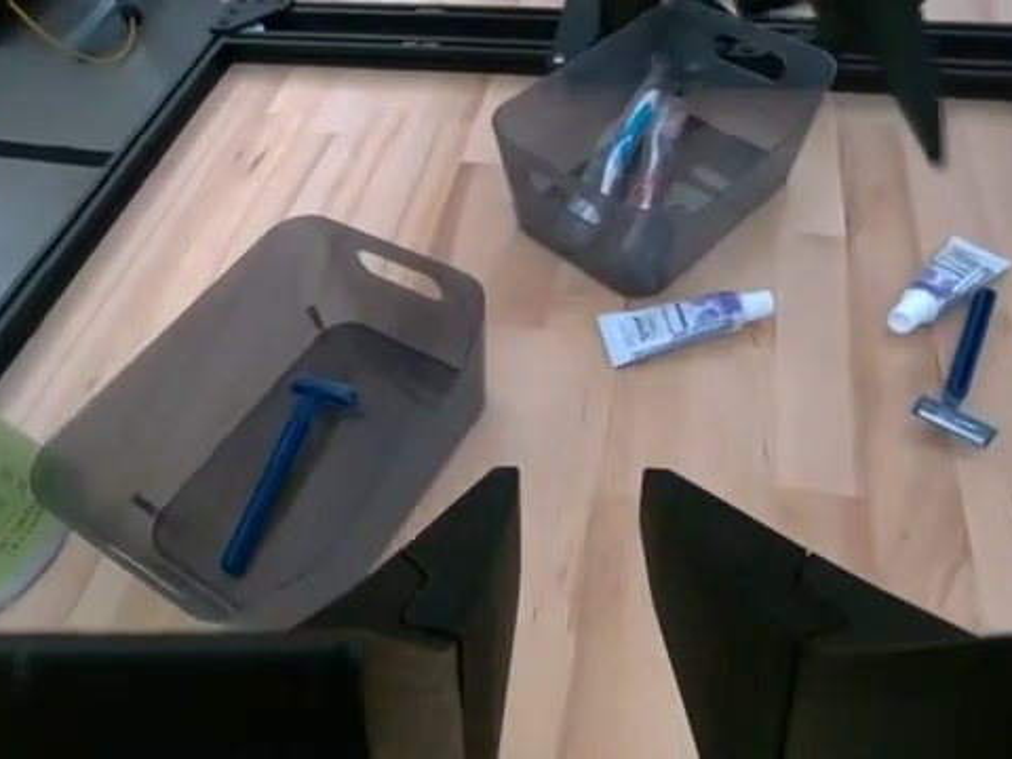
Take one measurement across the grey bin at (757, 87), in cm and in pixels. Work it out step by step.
Real span ≈ 15.8 cm
Edges: (593, 46), (741, 219)
Span in the image = √((741 − 593)² + (219 − 46)²) = 228 px
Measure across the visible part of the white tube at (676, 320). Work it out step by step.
Real span ≈ 10.4 cm
Edges: (603, 343), (771, 292)
Span in the image = √((771 − 603)² + (343 − 292)²) = 176 px
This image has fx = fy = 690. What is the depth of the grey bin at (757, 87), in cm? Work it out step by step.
Distance from the camera = focal length × real span ÷ span in the image = 690 × 15.8 ÷ 228 = 47.8 cm
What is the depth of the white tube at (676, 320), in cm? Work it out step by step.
Distance from the camera = focal length × real span ÷ span in the image = 690 × 10.4 ÷ 176 = 40.8 cm
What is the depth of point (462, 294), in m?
0.353
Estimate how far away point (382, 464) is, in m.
0.379
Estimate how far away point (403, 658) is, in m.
0.045
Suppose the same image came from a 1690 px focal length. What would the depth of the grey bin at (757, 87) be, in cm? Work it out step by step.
Distance from the camera = focal length × real span ÷ span in the image = 1690 × 15.8 ÷ 228 = 117.1 cm
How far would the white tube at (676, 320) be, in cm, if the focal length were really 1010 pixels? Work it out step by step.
Distance from the camera = focal length × real span ÷ span in the image = 1010 × 10.4 ÷ 176 = 59.7 cm
